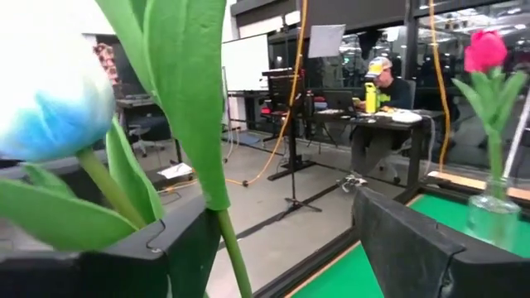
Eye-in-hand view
Q1. how far sideways is the slim vase from the tool tip
A1. 32.1 cm to the right, more or less.

Q2. Determine, in the wrist camera frame, whether the TCP must shift up or down to point straight at the slim vase.
A2. Down in the wrist-cam view.

Q3. How far sideways, vertically and forward or back is the green stem at (227, 228) from the tool tip?
A3. You'd move 2.4 cm to the left, 0.3 cm down and 1.7 cm back.

